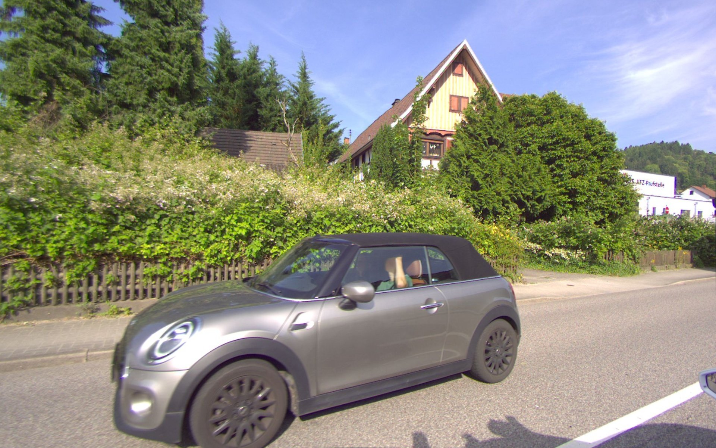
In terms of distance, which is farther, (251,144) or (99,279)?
(251,144)

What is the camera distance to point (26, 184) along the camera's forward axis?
5.36 metres

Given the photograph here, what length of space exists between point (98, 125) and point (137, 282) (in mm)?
8503

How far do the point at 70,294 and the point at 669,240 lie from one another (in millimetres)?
21932

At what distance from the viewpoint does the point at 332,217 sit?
740cm

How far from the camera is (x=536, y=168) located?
17.5 metres

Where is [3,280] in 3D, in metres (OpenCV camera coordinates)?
(-4.65, 0.67, 4.78)

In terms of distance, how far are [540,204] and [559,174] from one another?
5.14 feet

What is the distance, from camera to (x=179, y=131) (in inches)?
534

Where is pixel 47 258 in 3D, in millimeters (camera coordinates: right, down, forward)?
(-4307, 421, 5055)

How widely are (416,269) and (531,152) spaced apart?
1667 cm

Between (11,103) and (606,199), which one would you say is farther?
(606,199)

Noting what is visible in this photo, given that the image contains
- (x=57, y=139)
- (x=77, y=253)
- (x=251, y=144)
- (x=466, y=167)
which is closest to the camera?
(x=77, y=253)

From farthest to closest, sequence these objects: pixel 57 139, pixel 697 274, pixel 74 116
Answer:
pixel 697 274
pixel 74 116
pixel 57 139

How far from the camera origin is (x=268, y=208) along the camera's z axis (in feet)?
21.8

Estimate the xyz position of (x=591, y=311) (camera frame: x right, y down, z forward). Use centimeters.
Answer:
(423, 150, 673)

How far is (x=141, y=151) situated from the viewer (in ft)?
35.8

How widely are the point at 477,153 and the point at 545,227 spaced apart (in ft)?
15.0

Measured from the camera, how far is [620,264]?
1245 cm

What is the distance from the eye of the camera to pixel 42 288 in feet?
16.5

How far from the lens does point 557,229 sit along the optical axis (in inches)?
564

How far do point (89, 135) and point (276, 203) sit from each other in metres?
7.63

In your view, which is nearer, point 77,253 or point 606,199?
point 77,253
